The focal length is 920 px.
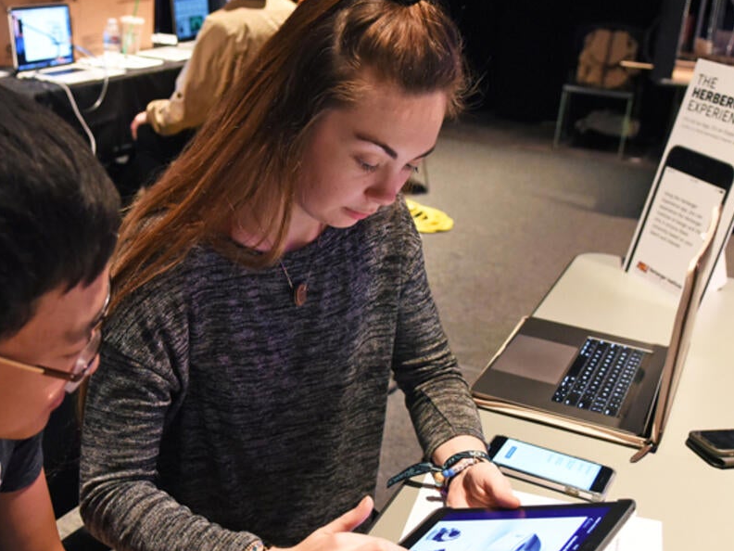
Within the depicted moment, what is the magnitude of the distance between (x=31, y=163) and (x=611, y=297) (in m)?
1.50

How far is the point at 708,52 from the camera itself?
5.20 metres

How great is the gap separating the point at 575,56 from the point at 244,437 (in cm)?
616

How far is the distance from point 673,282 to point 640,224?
0.59 ft

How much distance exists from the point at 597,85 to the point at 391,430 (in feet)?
14.5

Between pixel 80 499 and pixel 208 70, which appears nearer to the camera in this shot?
pixel 80 499

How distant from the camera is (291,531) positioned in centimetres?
134

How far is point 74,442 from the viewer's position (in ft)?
4.09

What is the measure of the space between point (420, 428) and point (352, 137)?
0.47 m

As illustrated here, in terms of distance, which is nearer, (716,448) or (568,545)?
(568,545)

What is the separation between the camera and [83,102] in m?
4.05

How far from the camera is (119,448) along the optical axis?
1.08 metres

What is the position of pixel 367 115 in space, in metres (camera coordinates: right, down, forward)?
(0.00, -0.19, 1.13)

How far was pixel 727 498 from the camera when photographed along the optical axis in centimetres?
126

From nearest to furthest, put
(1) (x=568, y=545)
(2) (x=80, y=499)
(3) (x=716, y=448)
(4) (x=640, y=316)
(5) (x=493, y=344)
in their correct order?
(1) (x=568, y=545) → (2) (x=80, y=499) → (3) (x=716, y=448) → (4) (x=640, y=316) → (5) (x=493, y=344)

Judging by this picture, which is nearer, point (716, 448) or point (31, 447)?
point (31, 447)

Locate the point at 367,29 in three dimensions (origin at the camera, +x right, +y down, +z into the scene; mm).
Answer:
(0, -298, 1133)

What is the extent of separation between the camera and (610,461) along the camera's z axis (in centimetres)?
132

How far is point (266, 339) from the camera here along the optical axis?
4.02 ft

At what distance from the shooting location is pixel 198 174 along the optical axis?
1175 millimetres

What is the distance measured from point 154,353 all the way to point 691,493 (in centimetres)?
75

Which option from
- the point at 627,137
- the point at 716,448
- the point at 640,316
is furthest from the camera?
the point at 627,137

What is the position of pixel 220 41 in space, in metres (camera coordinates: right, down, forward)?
(-0.58, -0.93, 3.66)
